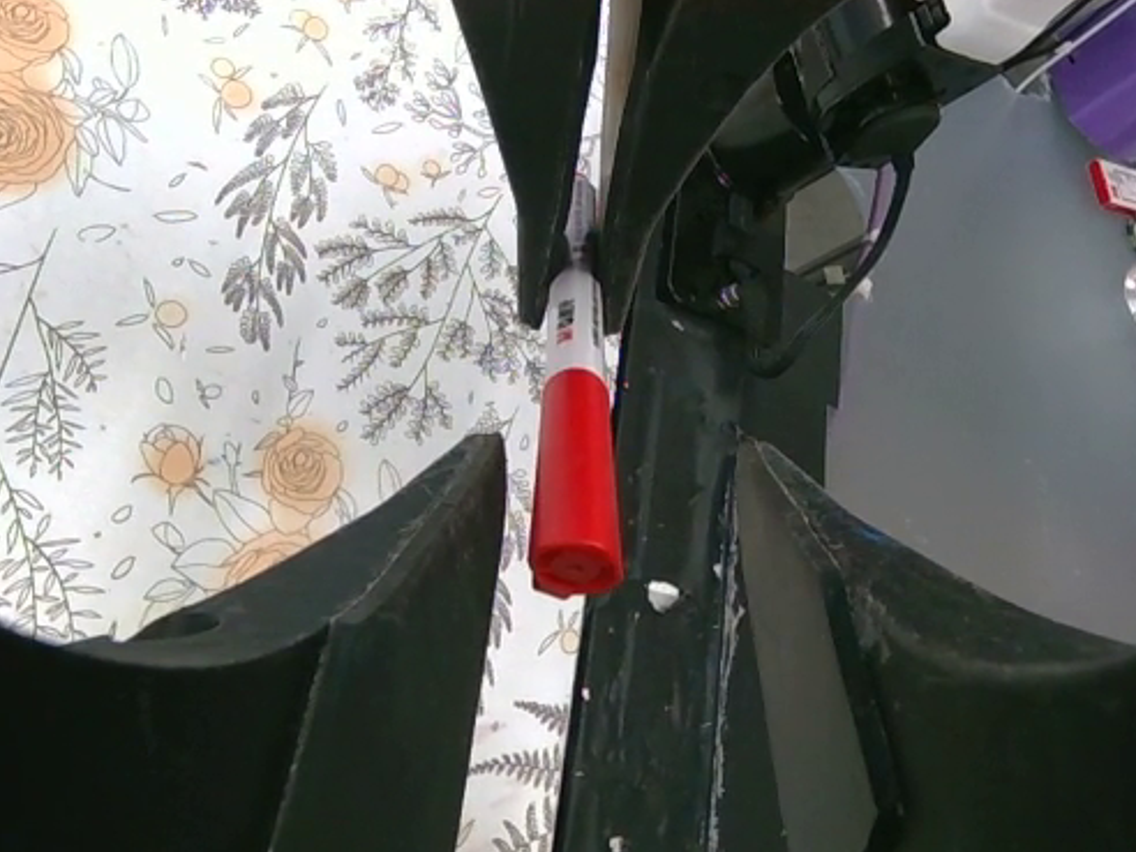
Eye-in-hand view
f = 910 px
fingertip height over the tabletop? 7 inches
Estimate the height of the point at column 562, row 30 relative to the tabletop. 9 inches
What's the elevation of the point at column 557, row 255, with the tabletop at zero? 7 inches
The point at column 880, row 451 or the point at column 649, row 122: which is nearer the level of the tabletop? the point at column 880, row 451
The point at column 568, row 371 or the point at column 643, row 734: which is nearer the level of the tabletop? the point at column 643, row 734
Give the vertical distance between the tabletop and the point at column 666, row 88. 8 inches
